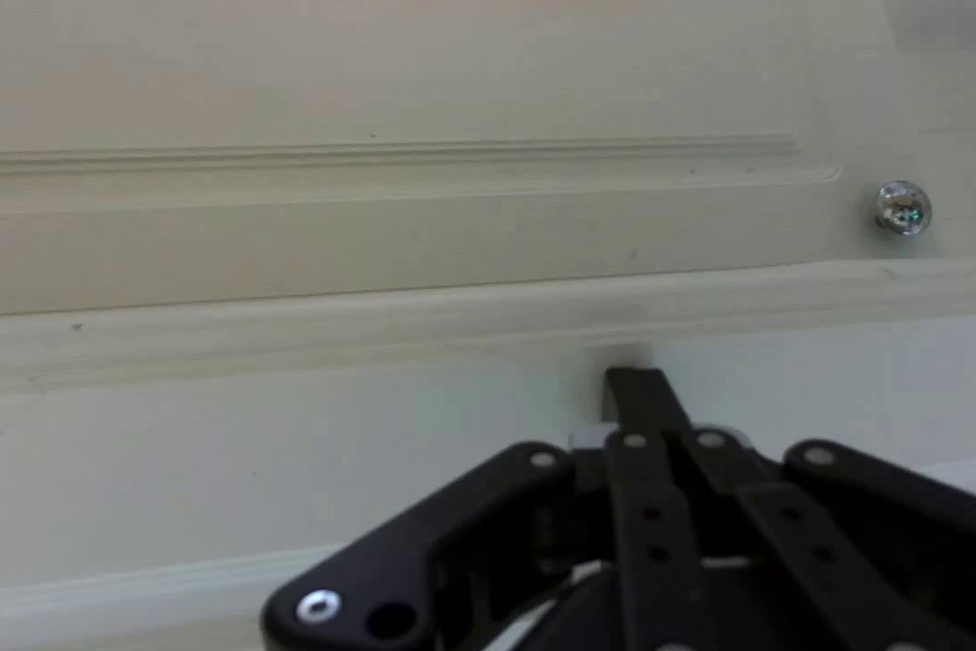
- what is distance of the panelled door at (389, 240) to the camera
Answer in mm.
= 313
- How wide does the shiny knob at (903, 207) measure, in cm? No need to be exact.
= 3
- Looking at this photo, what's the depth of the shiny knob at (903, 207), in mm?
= 356
